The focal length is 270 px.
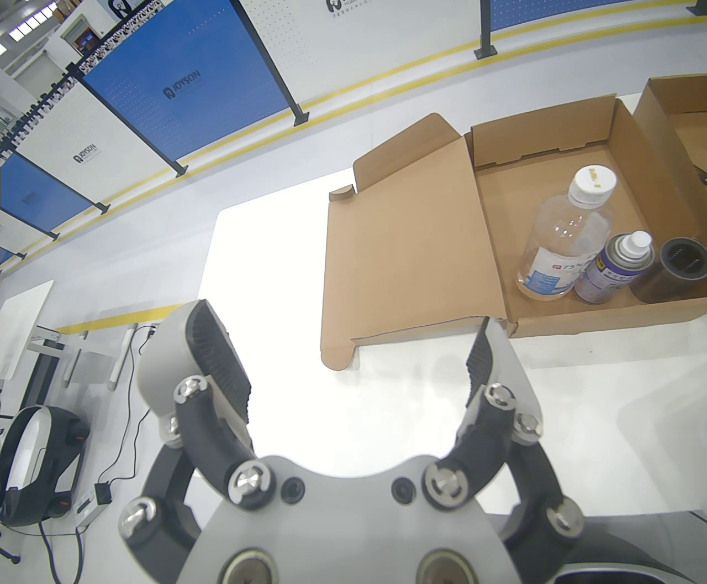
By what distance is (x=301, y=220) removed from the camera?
56.0 centimetres

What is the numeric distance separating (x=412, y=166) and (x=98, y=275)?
3.365 meters

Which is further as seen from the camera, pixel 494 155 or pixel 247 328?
pixel 247 328

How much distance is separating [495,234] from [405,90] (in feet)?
6.833

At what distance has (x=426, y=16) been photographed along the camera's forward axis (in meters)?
1.629

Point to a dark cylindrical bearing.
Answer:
(668, 271)

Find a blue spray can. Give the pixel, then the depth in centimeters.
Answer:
[610, 270], 25.4 centimeters

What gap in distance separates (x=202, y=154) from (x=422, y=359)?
10.500 feet

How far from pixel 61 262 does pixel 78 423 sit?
109.92 inches

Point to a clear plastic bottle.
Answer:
[566, 238]

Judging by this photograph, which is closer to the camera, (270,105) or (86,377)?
(86,377)

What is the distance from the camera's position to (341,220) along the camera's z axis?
508mm

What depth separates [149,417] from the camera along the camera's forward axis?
148.5 cm

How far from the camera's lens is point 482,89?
1602 mm

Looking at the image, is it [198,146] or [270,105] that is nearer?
[270,105]

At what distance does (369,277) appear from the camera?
42.4 centimetres

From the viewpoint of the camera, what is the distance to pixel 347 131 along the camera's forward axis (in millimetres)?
1928

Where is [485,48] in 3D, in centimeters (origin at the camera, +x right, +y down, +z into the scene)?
(94.9, -177.0, 170.3)

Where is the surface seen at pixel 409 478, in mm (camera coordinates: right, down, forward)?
(14, 41, 61)

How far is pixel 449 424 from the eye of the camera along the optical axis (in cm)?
33.0
